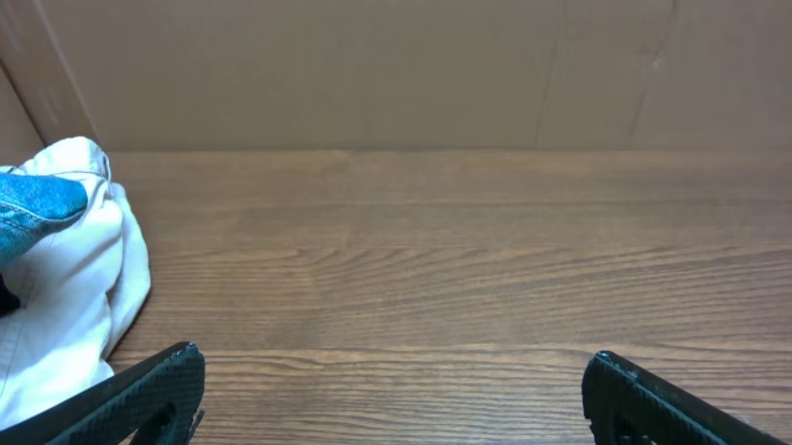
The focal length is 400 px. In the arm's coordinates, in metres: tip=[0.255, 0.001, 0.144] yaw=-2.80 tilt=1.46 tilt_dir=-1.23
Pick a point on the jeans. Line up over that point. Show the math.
Jeans: at (31, 203)
Spot straight below the gripper: below the picture
Gap right in the picture ≈ -0.187 m
Gap up in the picture ≈ 0.114 m
Picture right, in the arm's axes = (cos(yaw), sin(yaw)) = (cos(-2.80), sin(-2.80)) = (-0.942, -0.335)
Picture up, in the arm's axes = (-sin(yaw), cos(yaw)) = (0.335, -0.942)
Move = gap right * picture right + gap up * picture up = -0.187 * (-0.942, -0.335) + 0.114 * (0.335, -0.942) = (0.214, -0.045) m
Target = tip + move = (0.255, 0.001) + (0.214, -0.045) = (0.469, -0.044) m
Length of the move = sqrt(0.214^2 + (-0.045)^2) = 0.219 m
Lined up before moving (within 0.02 m)? 0.219 >= 0.02, so no
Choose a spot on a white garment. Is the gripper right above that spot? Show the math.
White garment: at (74, 284)
Spot straight below the gripper: below the picture
Gap right in the picture ≈ -0.233 m
Gap up in the picture ≈ 0.157 m
Picture right, in the arm's axes = (cos(yaw), sin(yaw)) = (cos(-2.80), sin(-2.80)) = (-0.942, -0.335)
Picture up, in the arm's axes = (-sin(yaw), cos(yaw)) = (0.335, -0.942)
Move = gap right * picture right + gap up * picture up = -0.233 * (-0.942, -0.335) + 0.157 * (0.335, -0.942) = (0.272, -0.070) m
Target = tip + move = (0.255, 0.001) + (0.272, -0.070) = (0.527, -0.069) m
Length of the move = sqrt(0.272^2 + (-0.070)^2) = 0.281 m
Lined up (within 0.02 m)? 0.281 >= 0.02, so no
